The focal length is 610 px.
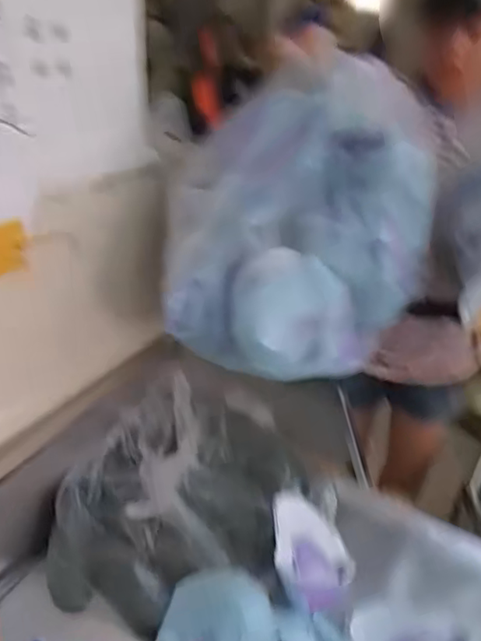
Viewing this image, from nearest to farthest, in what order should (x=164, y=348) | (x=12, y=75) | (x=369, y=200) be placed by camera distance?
(x=12, y=75) → (x=369, y=200) → (x=164, y=348)

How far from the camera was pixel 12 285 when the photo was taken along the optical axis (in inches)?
29.53

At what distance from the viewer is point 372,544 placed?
882 mm

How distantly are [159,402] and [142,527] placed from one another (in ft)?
0.692

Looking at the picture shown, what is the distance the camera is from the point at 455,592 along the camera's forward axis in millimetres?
791

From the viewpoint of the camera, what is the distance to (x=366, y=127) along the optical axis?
72.4 cm

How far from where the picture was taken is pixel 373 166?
0.728 metres

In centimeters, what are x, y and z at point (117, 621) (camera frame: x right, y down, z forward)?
(-16.2, 39.4, 77.1)

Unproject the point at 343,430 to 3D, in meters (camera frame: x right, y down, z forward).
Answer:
(0.173, 0.185, 0.990)

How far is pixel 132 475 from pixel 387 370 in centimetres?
59.2

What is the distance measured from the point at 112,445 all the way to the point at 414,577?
48.3 cm

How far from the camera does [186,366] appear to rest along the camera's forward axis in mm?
990

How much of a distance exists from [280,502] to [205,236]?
37.0 centimetres

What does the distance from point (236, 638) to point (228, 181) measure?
0.532 m

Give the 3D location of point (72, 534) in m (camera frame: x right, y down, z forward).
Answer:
(-0.223, 0.286, 0.803)

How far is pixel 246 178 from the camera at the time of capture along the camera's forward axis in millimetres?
756

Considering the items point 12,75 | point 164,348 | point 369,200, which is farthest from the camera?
point 164,348

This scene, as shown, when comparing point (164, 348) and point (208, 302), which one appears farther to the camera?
point (164, 348)

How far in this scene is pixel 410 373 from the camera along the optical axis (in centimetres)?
125.0

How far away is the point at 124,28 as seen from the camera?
764 millimetres

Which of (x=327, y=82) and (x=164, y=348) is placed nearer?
(x=327, y=82)

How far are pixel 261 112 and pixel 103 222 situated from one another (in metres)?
0.245

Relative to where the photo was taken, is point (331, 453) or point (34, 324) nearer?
point (34, 324)
